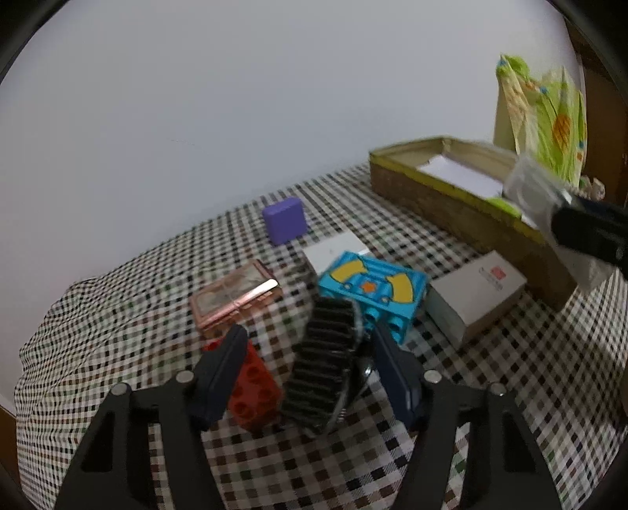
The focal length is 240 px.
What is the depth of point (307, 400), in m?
0.100
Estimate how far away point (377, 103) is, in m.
0.351
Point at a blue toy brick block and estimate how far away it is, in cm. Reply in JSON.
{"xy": [284, 218], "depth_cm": 23.6}
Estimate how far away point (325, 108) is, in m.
0.329
